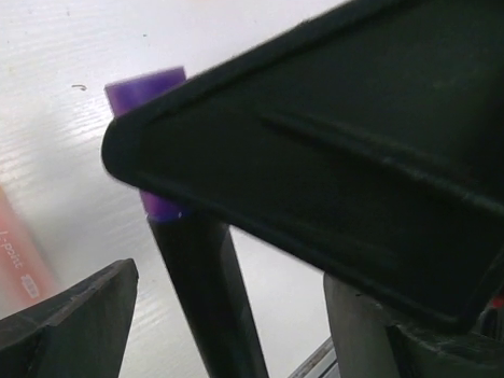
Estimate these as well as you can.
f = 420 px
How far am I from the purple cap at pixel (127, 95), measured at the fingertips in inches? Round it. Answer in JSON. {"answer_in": 3}
